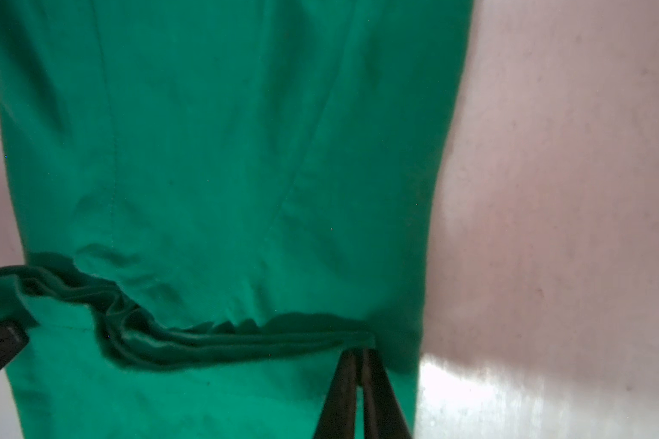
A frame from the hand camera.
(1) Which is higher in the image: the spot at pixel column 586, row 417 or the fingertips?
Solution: The fingertips.
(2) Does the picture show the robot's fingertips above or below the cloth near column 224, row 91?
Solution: Below.
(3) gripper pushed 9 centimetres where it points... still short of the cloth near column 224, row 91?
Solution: Nope.
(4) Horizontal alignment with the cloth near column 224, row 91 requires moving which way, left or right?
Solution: Left!
